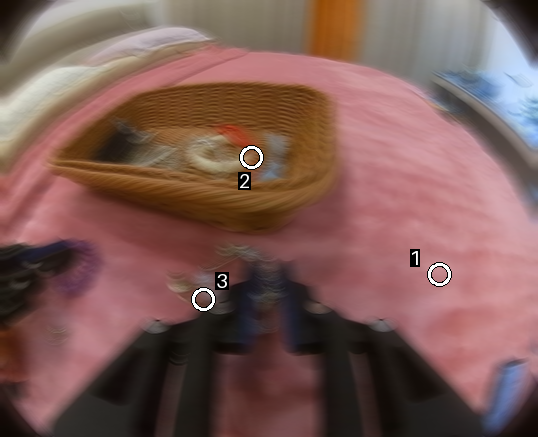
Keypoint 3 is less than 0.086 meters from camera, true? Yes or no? No.
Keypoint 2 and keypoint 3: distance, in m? About 0.117 meters.
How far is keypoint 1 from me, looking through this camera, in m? About 0.119 meters.
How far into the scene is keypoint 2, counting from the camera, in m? About 0.168 meters.
